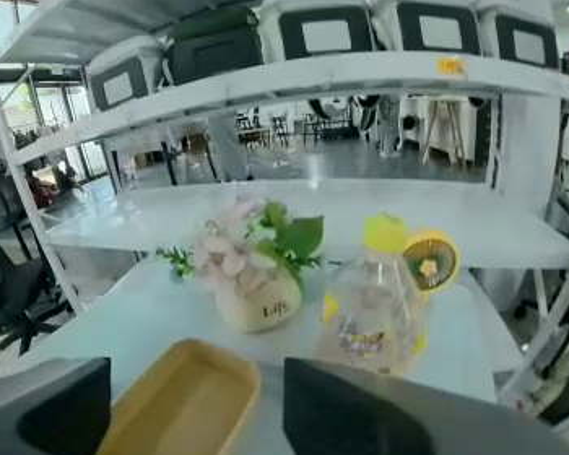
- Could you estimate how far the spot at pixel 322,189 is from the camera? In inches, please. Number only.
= 39.0
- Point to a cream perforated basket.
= Not found.
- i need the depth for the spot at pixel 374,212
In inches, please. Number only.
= 30.1
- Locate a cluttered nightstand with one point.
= Can't see any cluttered nightstand.
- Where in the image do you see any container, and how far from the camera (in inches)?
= 179,421, 7.7 inches
